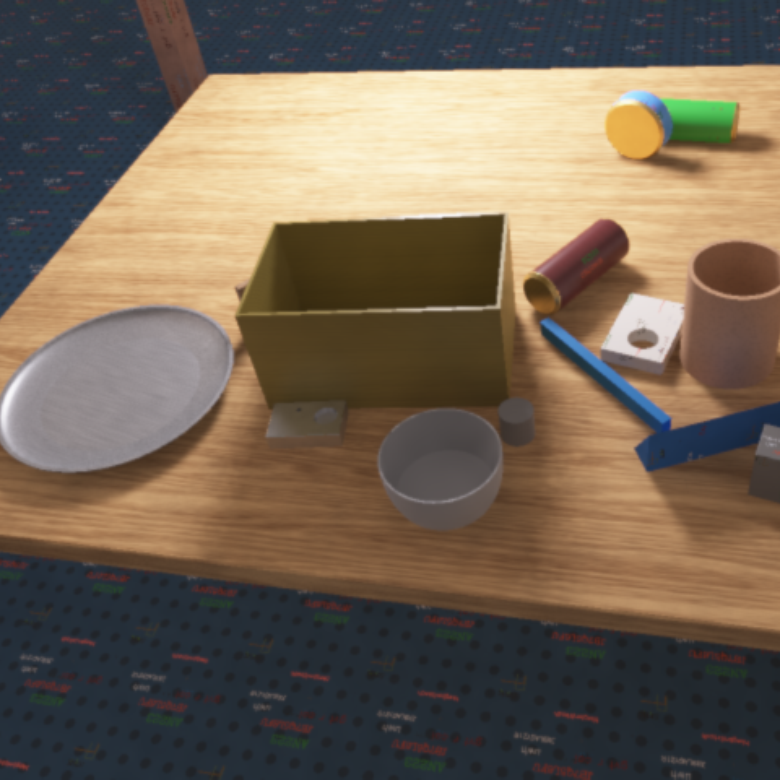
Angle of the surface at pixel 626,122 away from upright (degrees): 0 degrees
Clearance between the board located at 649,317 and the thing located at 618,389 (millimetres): 12 millimeters
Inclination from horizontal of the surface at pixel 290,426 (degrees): 0 degrees
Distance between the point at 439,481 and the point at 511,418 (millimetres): 89 millimeters
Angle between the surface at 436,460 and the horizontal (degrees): 2 degrees
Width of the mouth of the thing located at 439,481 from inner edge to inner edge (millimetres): 107 millimeters
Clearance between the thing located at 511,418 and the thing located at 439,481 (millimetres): 23 millimeters
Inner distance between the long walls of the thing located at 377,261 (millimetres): 149 millimeters
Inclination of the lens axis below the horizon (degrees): 43 degrees
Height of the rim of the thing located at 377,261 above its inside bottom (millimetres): 124 millimeters
